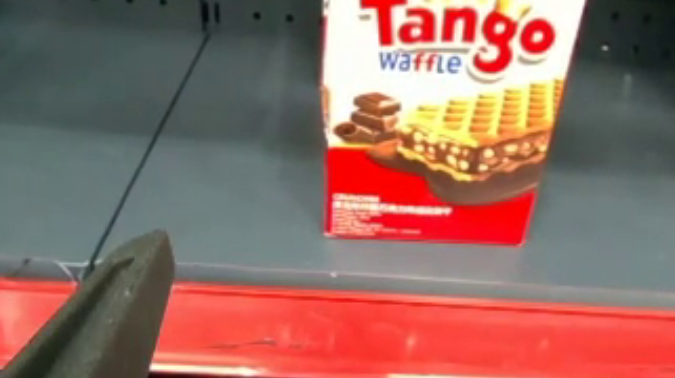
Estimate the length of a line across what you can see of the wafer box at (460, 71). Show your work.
True span: about 9.8 cm
Endpoints: (322, 69), (568, 73)
Span in pixels = sqrt((568 - 322)^2 + (73 - 69)^2) = 246 px
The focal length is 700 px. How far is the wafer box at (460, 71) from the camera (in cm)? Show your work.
Distance from the camera = focal length * true span / span in pixels = 700 * 9.8 / 246 = 27.9 cm
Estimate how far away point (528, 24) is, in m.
0.264
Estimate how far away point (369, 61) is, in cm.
26.9
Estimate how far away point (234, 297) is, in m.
0.293
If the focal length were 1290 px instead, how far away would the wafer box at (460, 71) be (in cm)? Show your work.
Distance from the camera = focal length * true span / span in pixels = 1290 * 9.8 / 246 = 51.4 cm
